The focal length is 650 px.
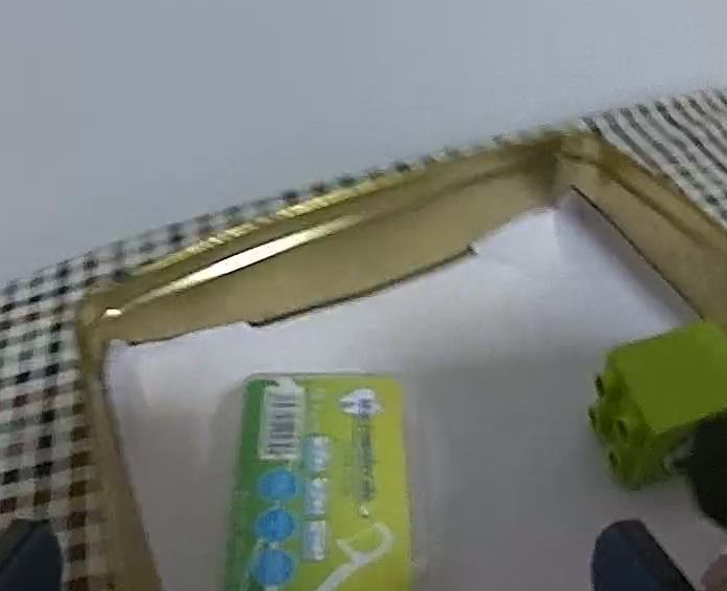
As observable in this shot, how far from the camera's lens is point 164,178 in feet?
0.91

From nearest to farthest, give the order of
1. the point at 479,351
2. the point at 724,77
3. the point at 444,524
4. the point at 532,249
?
1. the point at 444,524
2. the point at 479,351
3. the point at 532,249
4. the point at 724,77

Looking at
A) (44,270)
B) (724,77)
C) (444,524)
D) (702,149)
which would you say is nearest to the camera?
(444,524)

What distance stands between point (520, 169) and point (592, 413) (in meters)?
0.09

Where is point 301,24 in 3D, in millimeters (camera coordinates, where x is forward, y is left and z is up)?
(256, 25, 115)

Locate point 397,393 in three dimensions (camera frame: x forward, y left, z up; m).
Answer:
(0.196, -0.010, -0.030)

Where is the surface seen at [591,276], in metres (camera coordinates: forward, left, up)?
(0.226, -0.083, 0.008)

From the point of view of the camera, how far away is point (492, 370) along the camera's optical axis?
0.673ft

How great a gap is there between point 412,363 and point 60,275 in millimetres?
168

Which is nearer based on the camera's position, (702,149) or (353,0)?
(353,0)

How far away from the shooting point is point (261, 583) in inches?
6.04

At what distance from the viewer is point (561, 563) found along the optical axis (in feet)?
0.51

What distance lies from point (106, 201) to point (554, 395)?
0.673 ft

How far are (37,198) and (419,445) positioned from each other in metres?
0.20

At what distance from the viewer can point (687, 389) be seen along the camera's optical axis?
158mm

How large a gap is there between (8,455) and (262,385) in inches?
3.88

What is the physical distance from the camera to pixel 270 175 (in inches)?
11.69

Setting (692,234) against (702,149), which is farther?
(702,149)

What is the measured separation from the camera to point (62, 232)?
10.77 inches

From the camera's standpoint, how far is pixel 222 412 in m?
0.19

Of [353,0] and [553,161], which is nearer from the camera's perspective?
[553,161]

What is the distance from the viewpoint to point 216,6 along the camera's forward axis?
238mm

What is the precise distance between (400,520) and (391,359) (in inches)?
2.29
